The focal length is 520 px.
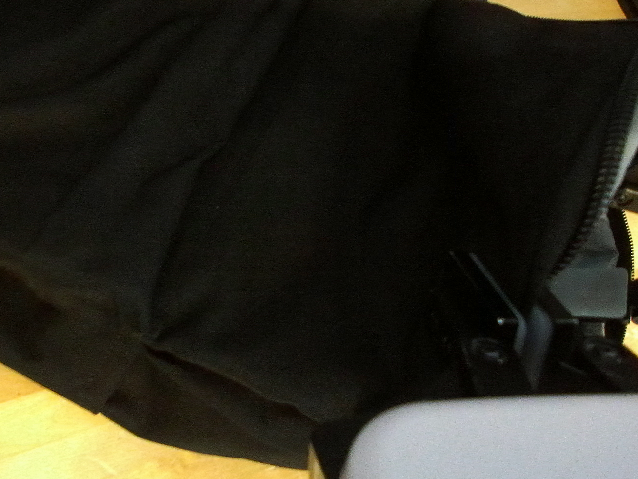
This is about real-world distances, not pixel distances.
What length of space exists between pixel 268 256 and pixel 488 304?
9.9 cm

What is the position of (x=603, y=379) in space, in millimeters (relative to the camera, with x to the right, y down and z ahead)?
(59, 29, 111)

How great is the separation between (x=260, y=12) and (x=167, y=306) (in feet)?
0.497

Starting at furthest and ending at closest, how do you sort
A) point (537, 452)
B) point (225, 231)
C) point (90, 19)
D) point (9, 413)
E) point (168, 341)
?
point (9, 413) > point (90, 19) > point (225, 231) > point (168, 341) > point (537, 452)

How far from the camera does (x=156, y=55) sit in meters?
0.233

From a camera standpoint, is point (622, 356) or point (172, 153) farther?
point (172, 153)

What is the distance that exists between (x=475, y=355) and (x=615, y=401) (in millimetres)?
33

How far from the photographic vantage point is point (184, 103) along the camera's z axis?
22.3 cm

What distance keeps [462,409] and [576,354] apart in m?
0.054

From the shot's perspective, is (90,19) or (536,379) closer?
(536,379)

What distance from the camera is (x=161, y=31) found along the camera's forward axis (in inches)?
9.43

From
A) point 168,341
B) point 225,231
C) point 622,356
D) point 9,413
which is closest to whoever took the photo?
point 622,356

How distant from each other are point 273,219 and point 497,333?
0.369 feet

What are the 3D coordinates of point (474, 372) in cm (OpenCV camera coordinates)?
(3.2, 2.8, 11.0)

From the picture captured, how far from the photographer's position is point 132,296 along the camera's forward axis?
0.603ft

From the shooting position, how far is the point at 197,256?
7.90 inches

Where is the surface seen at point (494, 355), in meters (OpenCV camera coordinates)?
(0.039, 0.026, 0.116)

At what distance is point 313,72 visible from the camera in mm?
245

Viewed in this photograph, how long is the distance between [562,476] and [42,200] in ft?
0.649

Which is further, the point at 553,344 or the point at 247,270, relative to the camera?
the point at 247,270

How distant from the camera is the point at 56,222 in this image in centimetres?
19.1

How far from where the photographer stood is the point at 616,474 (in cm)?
7.2

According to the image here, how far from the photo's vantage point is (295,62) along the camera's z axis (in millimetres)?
246
